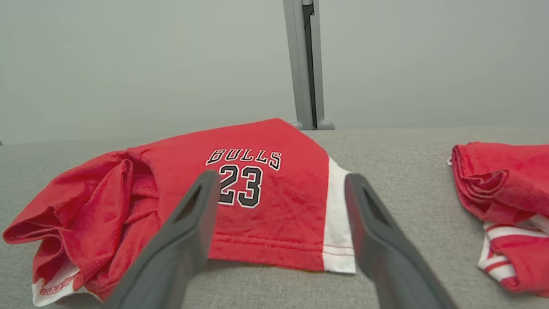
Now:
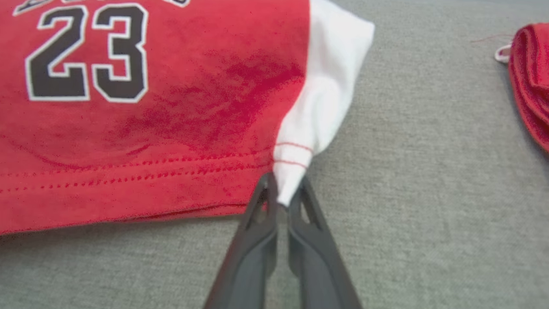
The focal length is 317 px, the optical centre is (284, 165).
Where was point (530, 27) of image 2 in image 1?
[457, 146]
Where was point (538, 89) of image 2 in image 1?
[464, 179]
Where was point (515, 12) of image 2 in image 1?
[468, 133]
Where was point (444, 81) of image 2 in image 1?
[415, 179]
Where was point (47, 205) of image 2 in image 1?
[218, 241]
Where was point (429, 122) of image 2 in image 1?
[404, 201]
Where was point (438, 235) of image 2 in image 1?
hidden
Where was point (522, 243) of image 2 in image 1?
[454, 256]
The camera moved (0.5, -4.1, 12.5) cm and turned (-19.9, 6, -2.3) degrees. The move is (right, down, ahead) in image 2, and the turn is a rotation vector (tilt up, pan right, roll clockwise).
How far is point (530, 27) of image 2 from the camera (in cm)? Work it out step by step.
In image 1: (457, 146)
Lens distortion: too large to triangulate
Depth by eye ≈ 15.7 cm
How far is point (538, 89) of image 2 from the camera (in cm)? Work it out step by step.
In image 1: (464, 179)
Lens distortion: too large to triangulate
Depth by eye ≈ 14.7 cm
